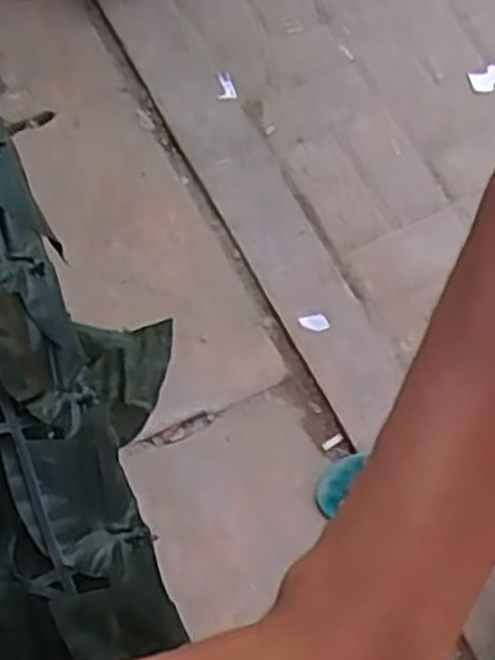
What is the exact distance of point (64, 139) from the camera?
1.43m

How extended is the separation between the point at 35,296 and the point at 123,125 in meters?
1.16

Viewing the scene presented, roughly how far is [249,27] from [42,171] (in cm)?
45.0

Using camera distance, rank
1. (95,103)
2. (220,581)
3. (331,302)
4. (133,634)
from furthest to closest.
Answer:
1. (95,103)
2. (331,302)
3. (220,581)
4. (133,634)

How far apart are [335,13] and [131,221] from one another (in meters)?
0.54

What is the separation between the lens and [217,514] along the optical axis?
1.19 m

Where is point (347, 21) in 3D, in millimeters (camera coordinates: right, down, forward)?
(173, -535, 1552)

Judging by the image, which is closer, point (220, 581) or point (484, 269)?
point (484, 269)

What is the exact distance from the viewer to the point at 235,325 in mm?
1299

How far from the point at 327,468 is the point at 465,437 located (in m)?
0.95

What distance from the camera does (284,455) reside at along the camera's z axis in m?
1.22

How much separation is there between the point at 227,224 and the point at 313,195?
0.15 metres

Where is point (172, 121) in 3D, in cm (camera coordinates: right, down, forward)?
(-12.4, -34.2, 145.0)

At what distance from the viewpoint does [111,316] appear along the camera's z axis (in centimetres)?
133.3

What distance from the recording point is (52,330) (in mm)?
330

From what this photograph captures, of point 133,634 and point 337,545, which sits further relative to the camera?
point 133,634

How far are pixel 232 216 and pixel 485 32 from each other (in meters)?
0.59

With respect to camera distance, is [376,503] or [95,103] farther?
[95,103]

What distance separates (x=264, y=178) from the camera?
1.41 meters

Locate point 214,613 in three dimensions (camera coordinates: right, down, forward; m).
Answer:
(-0.045, 0.386, 1.144)

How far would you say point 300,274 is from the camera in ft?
4.34

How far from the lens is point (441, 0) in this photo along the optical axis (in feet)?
5.26

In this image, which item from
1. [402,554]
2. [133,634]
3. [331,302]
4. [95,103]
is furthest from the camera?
[95,103]
